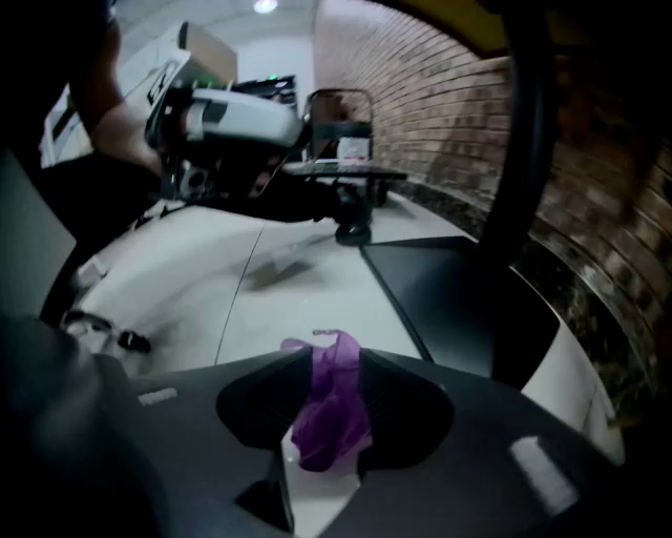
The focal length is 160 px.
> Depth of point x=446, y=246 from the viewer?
about 14.9 inches
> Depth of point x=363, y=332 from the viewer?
about 9.5 inches
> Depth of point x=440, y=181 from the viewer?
about 25.1 inches
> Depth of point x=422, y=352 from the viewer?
about 7.6 inches
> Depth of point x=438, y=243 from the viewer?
about 15.8 inches
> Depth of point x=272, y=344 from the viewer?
about 8.8 inches
